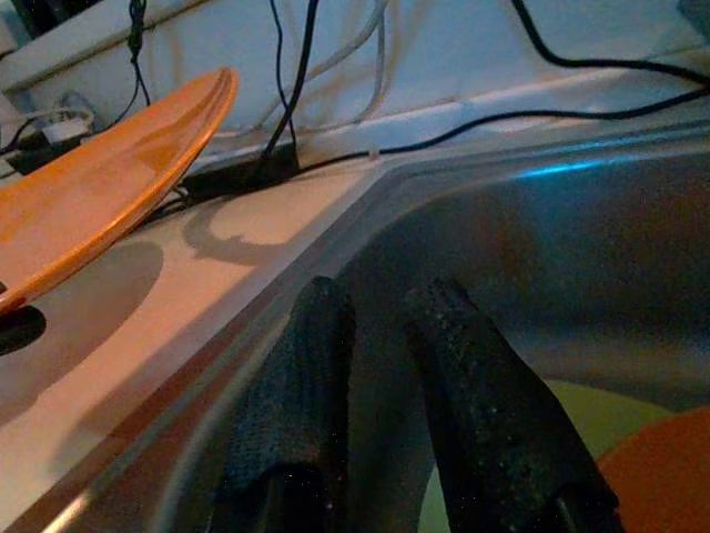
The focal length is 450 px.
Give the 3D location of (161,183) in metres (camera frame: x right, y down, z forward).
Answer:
(-0.074, -0.032, 0.173)

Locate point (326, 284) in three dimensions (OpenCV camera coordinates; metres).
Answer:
(-0.006, 0.005, 0.100)

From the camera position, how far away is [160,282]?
332mm

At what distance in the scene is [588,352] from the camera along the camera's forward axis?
34.4cm

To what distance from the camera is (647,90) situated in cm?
33.0

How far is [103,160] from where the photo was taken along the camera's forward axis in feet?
0.952

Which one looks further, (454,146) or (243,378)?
(454,146)

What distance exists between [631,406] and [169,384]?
11.73 inches

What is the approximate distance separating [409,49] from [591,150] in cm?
19.3

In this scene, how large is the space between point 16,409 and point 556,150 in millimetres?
373

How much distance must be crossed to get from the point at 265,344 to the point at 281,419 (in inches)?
6.37

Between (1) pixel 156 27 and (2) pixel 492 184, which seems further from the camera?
(1) pixel 156 27

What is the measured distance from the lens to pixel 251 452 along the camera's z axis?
59mm

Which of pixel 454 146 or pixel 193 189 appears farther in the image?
pixel 193 189

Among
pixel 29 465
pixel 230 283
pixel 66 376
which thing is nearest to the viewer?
pixel 29 465

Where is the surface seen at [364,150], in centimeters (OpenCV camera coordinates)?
(1.3, -11.8, 45.9)

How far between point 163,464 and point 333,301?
11.9 centimetres

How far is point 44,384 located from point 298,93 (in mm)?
299

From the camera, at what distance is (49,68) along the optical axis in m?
0.622

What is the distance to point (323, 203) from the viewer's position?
0.385m

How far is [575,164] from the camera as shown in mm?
305

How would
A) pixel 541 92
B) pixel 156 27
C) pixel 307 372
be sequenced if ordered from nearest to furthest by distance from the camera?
pixel 307 372
pixel 541 92
pixel 156 27

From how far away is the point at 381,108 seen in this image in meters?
0.450
